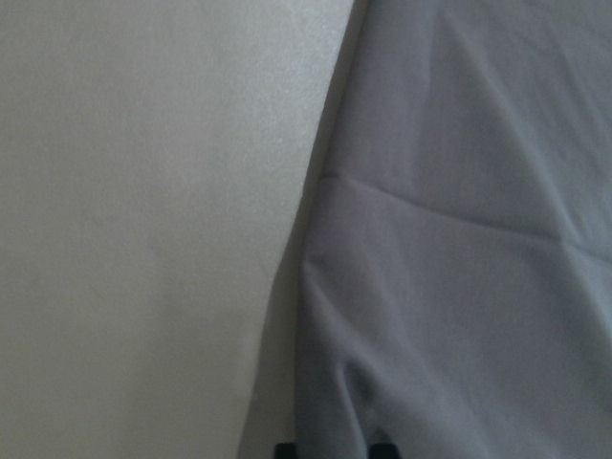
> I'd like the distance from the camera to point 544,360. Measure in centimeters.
Point 544,360 sits about 21.9 centimeters away.
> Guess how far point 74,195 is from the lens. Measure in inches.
The camera is 5.2 inches from point 74,195.
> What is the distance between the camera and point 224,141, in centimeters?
Approximately 15.5 centimeters.
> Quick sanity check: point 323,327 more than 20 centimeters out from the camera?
no
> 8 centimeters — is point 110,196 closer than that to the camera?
no
